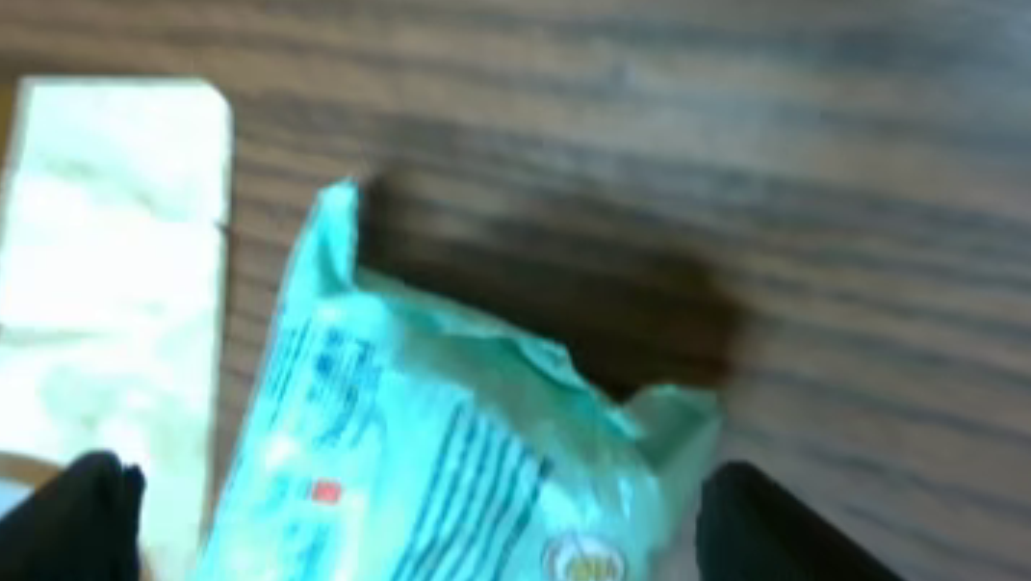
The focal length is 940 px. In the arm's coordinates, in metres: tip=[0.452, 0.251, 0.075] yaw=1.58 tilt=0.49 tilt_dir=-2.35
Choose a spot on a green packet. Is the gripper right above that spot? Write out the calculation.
Green packet: at (454, 501)
Where the gripper would land: (553, 372)
Error right in the image ≈ -0.014 m
Error up in the image ≈ -0.022 m
Image right, in the arm's axes = (cos(yaw), sin(yaw)) = (cos(1.58), sin(1.58)) = (-0.009, 1.000)
Image up, in the arm's axes = (-sin(yaw), cos(yaw)) = (-1.000, -0.009)
Move = error right × image right + error up × image up = -0.014 × (-0.009, 1.000) + (-0.022) × (-1.000, -0.009) = (0.022, -0.014) m
New position = tip + move = (0.452, 0.251) + (0.022, -0.014) = (0.474, 0.237) m
Length of the move = √(0.022² + (-0.014)²) = 0.026 m
Lined up (within 0.02 m)? 0.026 ≥ 0.02, so no
